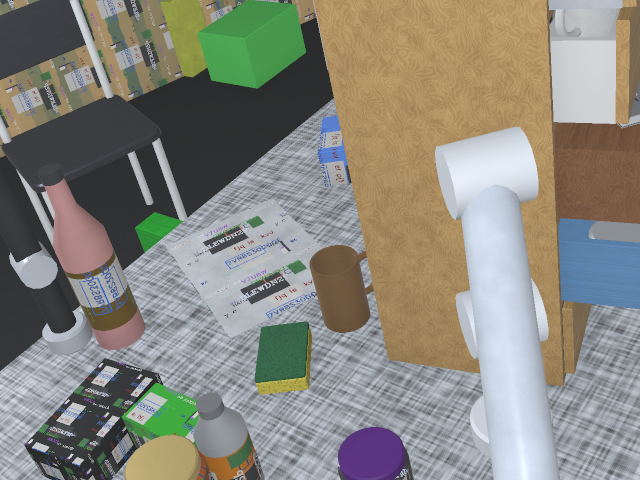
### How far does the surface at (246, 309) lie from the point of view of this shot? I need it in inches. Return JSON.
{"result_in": 52.4}

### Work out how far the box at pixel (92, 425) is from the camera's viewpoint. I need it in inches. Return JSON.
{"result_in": 43.5}

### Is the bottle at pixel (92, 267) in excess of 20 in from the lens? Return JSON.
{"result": true}

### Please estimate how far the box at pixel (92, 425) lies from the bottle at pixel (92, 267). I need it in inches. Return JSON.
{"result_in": 9.2}

